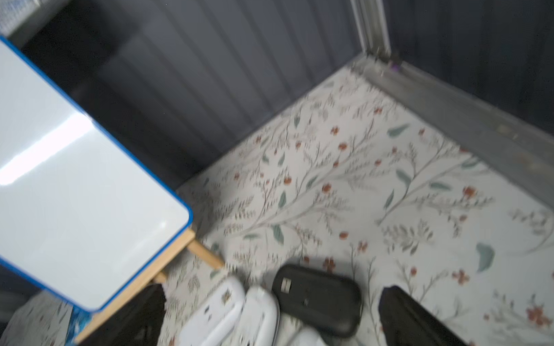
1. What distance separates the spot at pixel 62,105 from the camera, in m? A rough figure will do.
approx. 0.25 m
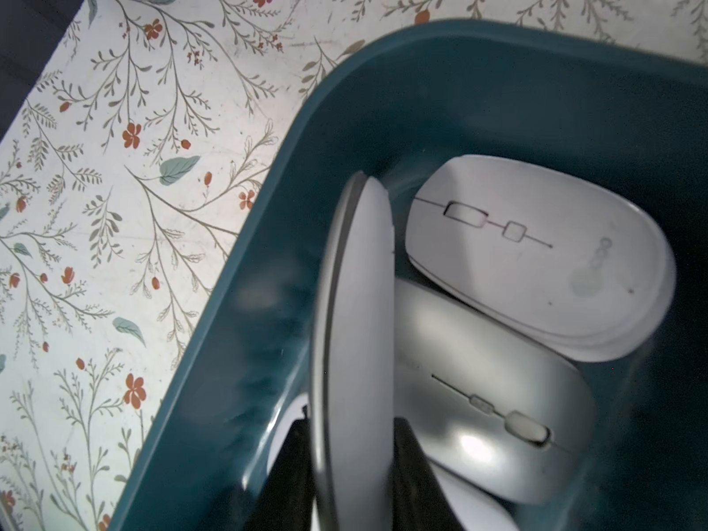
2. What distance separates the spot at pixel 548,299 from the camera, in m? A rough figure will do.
approx. 0.11 m
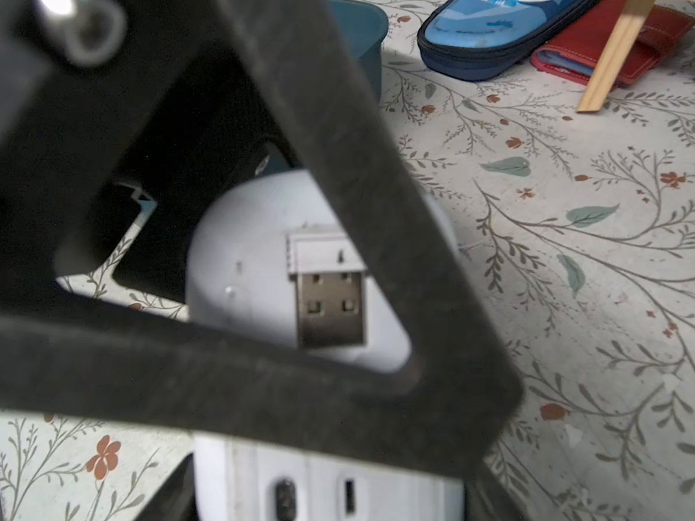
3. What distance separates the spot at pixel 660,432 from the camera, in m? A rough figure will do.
approx. 0.18 m
